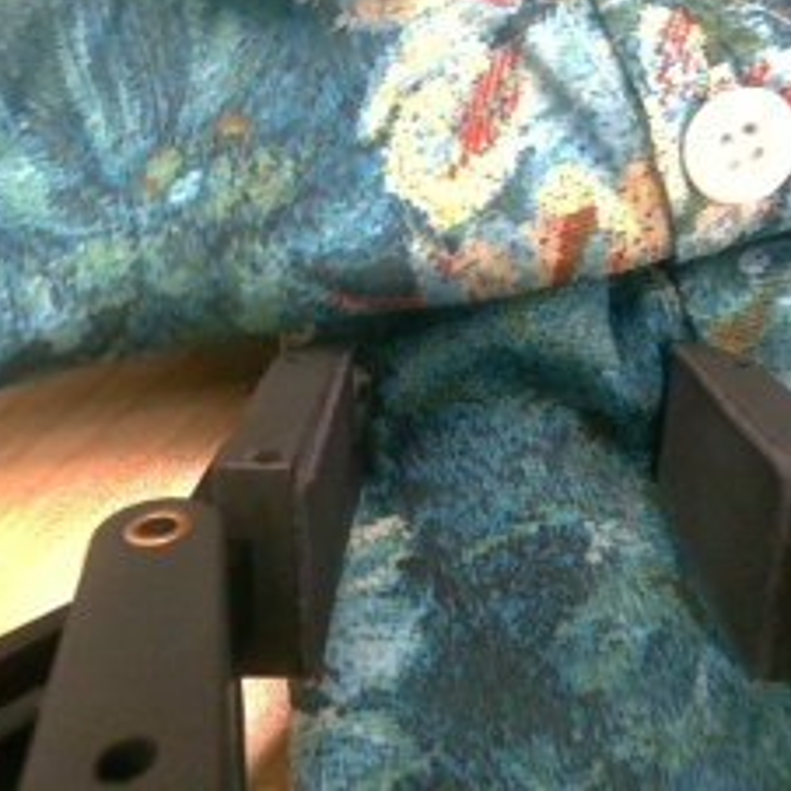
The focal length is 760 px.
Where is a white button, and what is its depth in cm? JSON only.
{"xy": [743, 145], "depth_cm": 9.8}
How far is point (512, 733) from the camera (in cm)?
8.4
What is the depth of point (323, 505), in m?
0.080
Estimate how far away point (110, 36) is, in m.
0.105
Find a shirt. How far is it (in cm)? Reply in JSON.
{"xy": [222, 176], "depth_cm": 11.8}
